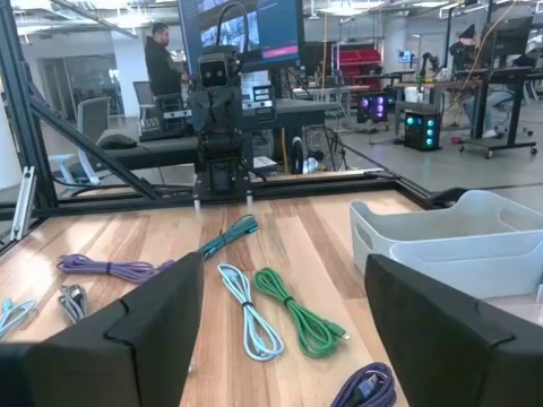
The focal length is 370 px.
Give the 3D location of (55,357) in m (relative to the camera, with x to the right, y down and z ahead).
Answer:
(-0.023, 0.017, 0.038)

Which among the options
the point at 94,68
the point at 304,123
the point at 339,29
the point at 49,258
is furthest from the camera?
the point at 339,29

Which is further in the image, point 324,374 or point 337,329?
point 337,329

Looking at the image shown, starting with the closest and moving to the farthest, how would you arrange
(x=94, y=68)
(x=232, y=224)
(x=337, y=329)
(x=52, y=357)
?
(x=52, y=357) < (x=337, y=329) < (x=232, y=224) < (x=94, y=68)

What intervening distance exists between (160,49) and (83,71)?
2.834 ft

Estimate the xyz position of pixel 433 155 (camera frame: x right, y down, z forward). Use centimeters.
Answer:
(176.8, -52.5, 412.2)

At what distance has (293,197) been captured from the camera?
2.533 feet

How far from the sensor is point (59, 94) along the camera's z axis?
149.85 inches

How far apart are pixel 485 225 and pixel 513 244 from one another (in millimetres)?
105

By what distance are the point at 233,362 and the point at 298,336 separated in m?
0.070

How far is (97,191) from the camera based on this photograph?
84.1cm

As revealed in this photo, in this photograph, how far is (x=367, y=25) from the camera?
173.45 inches

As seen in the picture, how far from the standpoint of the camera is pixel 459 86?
13.060 feet

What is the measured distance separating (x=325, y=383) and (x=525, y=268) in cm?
25.6

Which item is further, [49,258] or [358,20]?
[358,20]

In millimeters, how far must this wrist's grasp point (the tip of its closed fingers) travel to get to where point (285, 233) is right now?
497

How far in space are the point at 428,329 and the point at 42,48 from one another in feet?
15.047

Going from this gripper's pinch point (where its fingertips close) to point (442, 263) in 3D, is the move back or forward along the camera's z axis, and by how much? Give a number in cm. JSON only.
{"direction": "forward", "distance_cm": 27.7}

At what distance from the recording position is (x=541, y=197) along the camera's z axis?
288.6 cm

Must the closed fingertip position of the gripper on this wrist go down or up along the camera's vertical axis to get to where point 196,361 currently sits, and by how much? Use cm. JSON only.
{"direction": "down", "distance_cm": 12.8}

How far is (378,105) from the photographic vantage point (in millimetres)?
4677

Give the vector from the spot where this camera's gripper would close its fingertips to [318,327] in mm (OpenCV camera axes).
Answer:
(41, 104, 258)

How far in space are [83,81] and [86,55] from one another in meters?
0.270

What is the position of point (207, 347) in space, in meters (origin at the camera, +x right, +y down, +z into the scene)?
(-0.063, 0.141, 0.357)

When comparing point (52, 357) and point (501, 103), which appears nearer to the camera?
point (52, 357)

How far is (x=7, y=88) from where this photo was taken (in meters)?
0.631

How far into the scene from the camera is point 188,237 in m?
0.600
